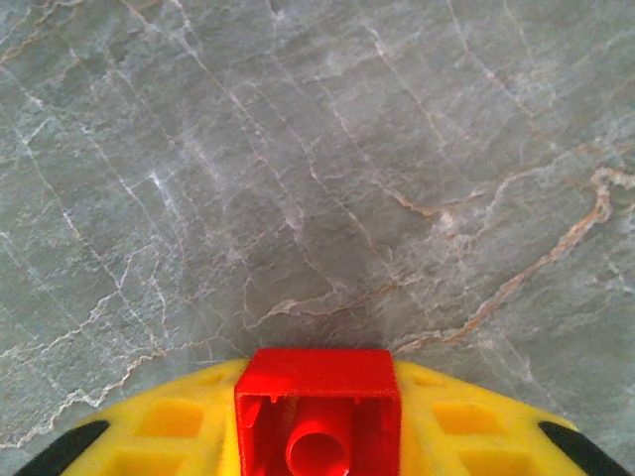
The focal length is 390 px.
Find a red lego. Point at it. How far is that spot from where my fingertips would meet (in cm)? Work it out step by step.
Where the fingertips would meet: at (323, 380), depth ≈ 9.3 cm
Red lego: at (318, 412), depth ≈ 7.7 cm
Forward = object depth - fingertip depth = 7.7 - 9.3 = -1.6 cm
Right of the fingertips ≈ -0.1 cm
Down from the fingertips ≈ 0.0 cm
Straight-line distance = √(forward² + right² + down²) = √((-1.6)² + (-0.1)² + 0.0²) = 1.6 cm
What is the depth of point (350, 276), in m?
0.09
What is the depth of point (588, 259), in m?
0.09
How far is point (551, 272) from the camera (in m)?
0.09
